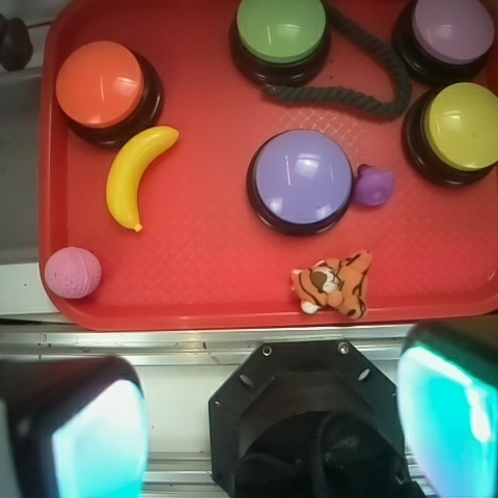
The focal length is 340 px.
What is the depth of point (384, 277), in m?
0.291
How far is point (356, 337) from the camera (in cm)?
28.3
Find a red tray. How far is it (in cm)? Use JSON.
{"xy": [200, 297], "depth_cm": 28.8}
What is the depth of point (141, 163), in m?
0.278
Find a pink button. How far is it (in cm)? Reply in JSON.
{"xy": [450, 34], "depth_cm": 26.4}
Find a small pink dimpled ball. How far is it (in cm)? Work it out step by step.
Position in the image: (74, 272)
Edge pixels: (73, 247), (73, 299)
Span in pixels = 299 - 247 = 52 px
Physical span ~ 4.1 cm
Depth = focal length * physical span / span in pixels = 340 * 4.1 / 52 = 26.8 cm
